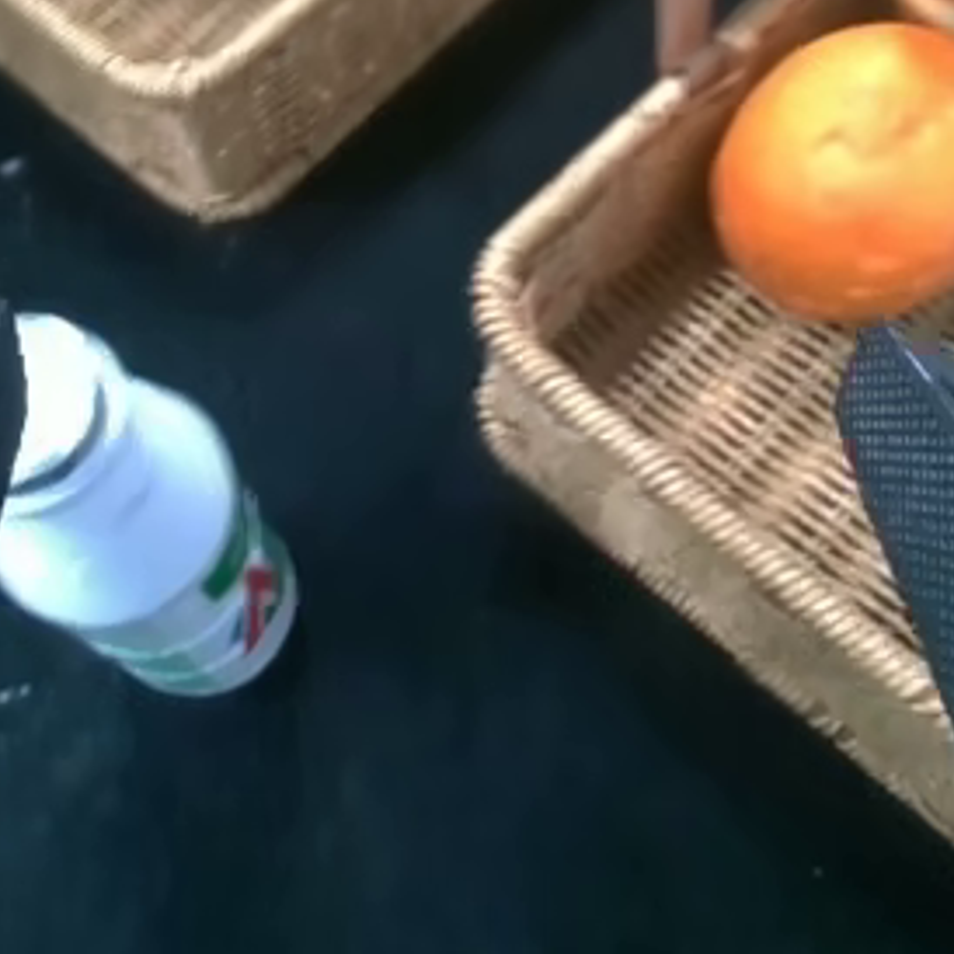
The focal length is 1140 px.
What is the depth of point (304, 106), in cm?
34.3
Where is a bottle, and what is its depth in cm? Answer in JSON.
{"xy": [141, 544], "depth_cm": 20.8}
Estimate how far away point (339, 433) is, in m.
0.33
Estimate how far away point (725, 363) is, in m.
0.32
